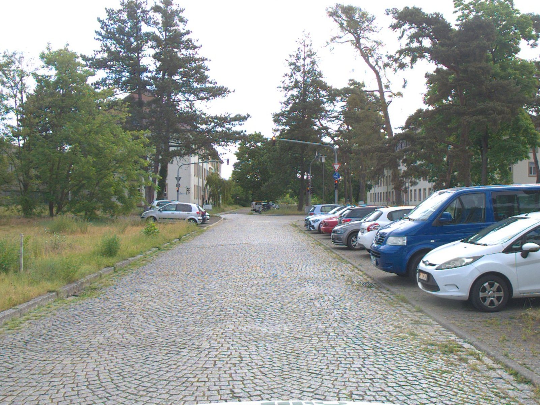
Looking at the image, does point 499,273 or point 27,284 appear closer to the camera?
point 499,273

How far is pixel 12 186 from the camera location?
98.2 ft

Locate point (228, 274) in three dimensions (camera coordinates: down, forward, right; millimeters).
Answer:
(1504, 12034, -903)

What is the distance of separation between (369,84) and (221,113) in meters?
14.9

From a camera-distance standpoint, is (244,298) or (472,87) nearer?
(244,298)

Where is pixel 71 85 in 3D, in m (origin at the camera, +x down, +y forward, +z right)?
(-6.28, 30.66, -11.17)

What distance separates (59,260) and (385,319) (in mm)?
7164

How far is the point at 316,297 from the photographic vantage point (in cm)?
927

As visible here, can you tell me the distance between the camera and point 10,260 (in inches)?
427

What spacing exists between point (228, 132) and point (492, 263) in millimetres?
45577

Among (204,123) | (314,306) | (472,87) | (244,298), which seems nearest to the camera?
(314,306)

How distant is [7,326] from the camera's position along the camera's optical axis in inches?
291

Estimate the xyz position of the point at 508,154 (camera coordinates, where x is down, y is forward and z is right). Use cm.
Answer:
(-372, 4373, 1922)

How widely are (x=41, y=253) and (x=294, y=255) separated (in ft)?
23.1

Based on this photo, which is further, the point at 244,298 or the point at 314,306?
the point at 244,298

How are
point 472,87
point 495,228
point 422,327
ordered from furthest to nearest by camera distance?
point 472,87 → point 495,228 → point 422,327

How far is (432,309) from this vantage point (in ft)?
27.7

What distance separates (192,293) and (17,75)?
84.9 ft

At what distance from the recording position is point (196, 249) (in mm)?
18673

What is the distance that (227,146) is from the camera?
2029 inches

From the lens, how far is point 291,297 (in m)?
9.22

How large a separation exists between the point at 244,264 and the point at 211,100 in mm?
44936

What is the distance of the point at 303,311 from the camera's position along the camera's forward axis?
8.05 metres
